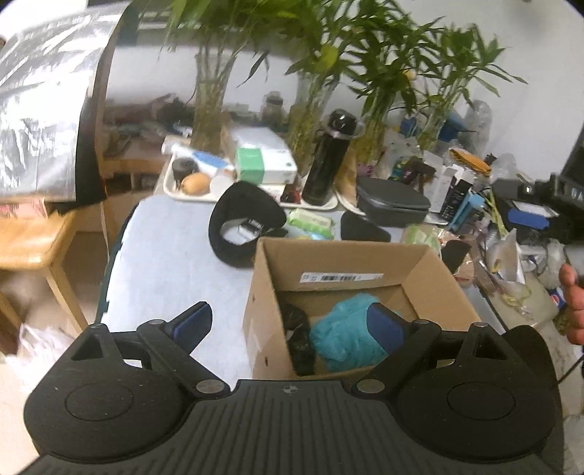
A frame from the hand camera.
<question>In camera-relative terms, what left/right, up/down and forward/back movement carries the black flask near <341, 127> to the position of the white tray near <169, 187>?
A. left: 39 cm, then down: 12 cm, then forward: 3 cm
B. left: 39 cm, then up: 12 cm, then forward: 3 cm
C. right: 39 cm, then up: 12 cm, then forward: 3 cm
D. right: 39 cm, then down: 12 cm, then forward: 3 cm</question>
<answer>A. left: 39 cm, then down: 12 cm, then forward: 3 cm</answer>
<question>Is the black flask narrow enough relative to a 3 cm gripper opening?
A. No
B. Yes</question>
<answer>A. No</answer>
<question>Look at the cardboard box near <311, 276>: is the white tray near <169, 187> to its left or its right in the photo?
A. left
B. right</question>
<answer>A. left</answer>
